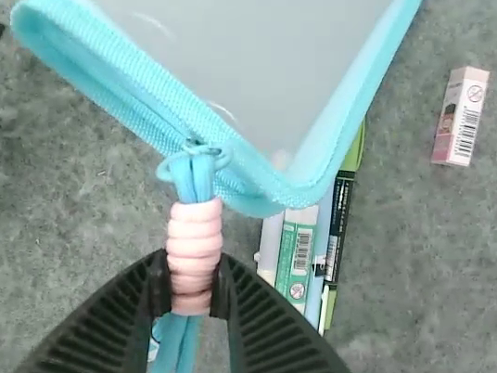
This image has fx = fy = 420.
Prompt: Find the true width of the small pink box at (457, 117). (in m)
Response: The breadth of the small pink box at (457, 117) is about 0.024 meters.

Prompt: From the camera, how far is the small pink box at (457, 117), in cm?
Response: The small pink box at (457, 117) lies at roughly 26.4 centimeters from the camera.

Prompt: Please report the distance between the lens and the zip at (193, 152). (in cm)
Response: The camera sees the zip at (193, 152) at a depth of 12.0 centimeters.

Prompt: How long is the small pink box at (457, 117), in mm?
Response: Based on the photo, the length of the small pink box at (457, 117) is estimated at 64 millimeters.

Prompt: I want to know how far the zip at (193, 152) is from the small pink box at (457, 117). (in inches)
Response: The real-world distance between the zip at (193, 152) and the small pink box at (457, 117) is approximately 8.5 inches.

